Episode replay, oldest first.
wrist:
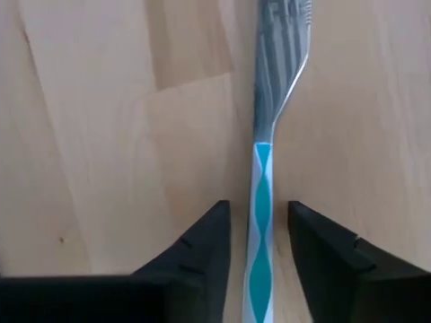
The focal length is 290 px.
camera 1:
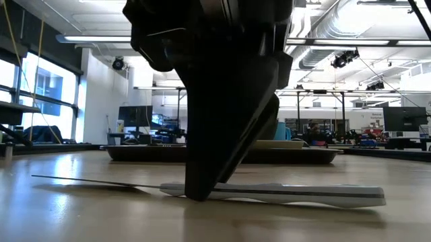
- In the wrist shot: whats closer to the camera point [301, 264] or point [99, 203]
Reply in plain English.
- Of the two, point [301, 264] and point [99, 203], the one nearest the camera is point [301, 264].
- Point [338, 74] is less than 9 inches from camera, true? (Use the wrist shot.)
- yes
